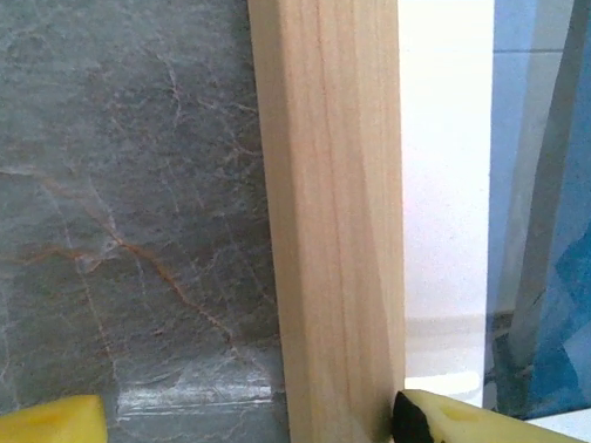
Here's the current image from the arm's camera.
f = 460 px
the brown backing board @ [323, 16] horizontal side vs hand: right
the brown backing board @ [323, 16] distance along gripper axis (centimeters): 2.2
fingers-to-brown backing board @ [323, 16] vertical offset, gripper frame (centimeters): 7.3 up
